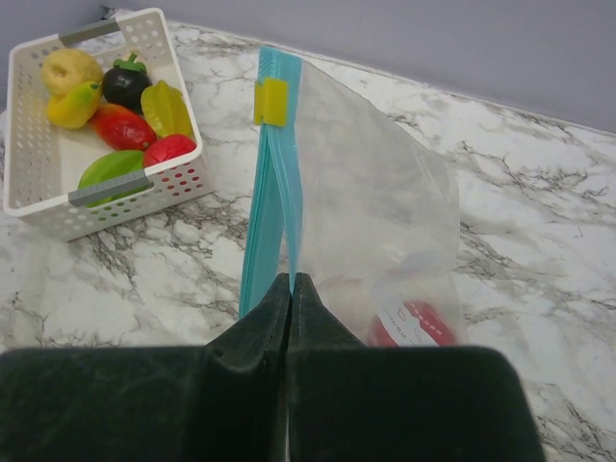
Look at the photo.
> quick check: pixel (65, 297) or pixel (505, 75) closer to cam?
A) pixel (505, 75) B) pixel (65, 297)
B
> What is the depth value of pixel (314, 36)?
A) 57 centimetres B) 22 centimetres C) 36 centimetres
A
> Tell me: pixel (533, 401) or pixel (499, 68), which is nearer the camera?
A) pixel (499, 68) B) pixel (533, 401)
B
